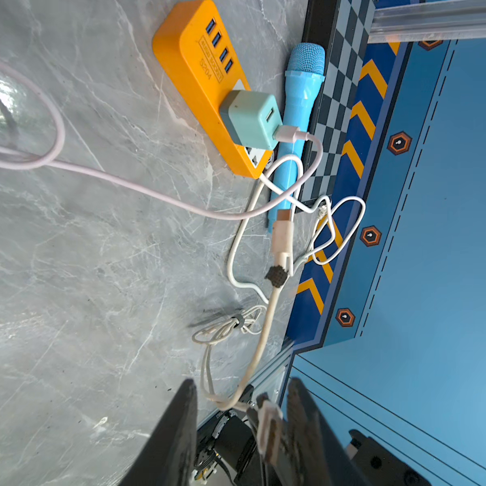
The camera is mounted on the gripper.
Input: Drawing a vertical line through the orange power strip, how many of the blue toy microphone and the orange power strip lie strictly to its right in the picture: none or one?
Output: One.
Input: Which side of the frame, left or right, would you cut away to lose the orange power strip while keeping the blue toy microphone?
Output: Left.
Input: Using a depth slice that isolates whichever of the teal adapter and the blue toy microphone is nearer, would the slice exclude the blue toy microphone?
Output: Yes.
